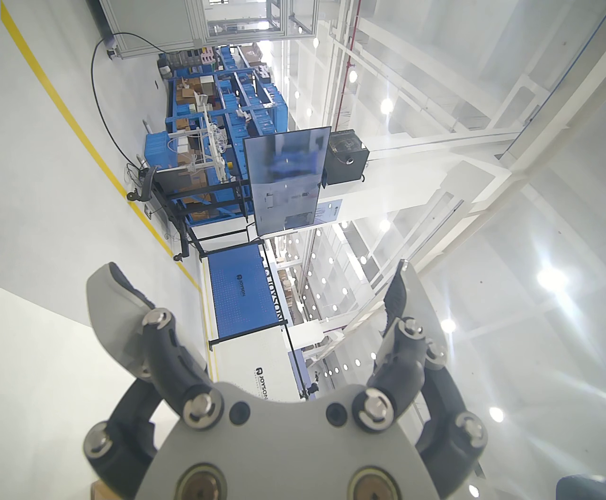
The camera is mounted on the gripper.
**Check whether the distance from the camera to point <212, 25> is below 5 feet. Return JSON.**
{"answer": false}

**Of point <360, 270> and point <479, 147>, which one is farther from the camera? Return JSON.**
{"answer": "point <360, 270>"}

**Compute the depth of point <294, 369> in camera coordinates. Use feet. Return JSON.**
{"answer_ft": 10.6}

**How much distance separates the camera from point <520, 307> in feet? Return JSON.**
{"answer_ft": 11.6}

